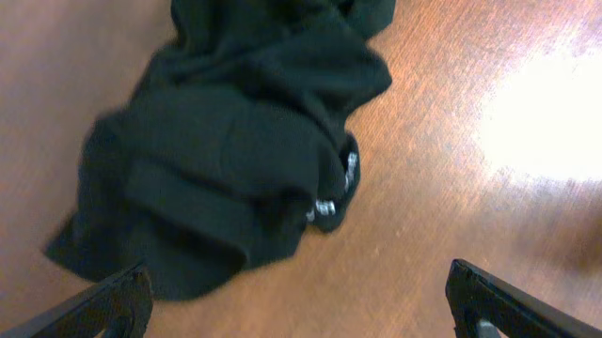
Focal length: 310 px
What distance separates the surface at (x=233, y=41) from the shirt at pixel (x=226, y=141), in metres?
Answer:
0.095 m
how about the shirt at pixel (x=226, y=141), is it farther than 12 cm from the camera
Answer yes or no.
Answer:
yes
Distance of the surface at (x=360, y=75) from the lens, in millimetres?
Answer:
254 mm
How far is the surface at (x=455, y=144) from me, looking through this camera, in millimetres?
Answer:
237 mm
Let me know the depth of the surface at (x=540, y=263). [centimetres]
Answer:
21.2 cm
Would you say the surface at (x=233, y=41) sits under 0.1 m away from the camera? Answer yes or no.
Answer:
no
